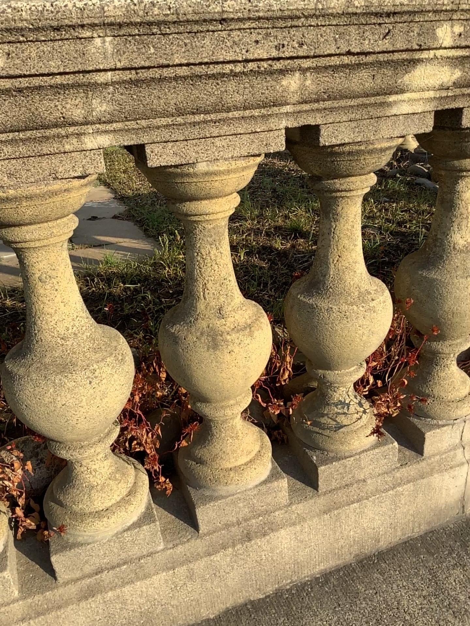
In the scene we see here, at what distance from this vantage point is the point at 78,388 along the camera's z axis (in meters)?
0.78

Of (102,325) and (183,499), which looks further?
(102,325)

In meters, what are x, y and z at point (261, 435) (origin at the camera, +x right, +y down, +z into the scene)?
(0.06, 0.26, 1.05)

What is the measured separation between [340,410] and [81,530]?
54 cm

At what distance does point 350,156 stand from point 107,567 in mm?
817

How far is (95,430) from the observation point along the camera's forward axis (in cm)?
85

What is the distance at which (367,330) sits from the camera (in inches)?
37.0

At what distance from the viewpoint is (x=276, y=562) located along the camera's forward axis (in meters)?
1.05

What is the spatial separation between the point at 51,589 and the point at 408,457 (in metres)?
0.75

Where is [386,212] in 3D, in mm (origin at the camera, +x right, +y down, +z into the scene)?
(690, -422, 2348)

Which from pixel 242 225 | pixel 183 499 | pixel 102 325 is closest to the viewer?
pixel 183 499

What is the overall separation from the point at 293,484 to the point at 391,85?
0.75 meters

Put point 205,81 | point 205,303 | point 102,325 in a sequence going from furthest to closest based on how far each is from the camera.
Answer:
point 102,325, point 205,303, point 205,81

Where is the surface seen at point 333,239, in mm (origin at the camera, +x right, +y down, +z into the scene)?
(174, -117, 913)

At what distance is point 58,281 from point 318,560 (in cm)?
79

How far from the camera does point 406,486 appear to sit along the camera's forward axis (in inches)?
43.7

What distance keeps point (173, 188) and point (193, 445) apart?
0.52 metres

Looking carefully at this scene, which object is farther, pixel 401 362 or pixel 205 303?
pixel 401 362

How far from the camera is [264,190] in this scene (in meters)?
2.92

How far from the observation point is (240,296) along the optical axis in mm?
938

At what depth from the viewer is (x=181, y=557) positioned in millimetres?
964

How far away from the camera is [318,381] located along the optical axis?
1083mm

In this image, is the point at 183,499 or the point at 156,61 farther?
the point at 183,499
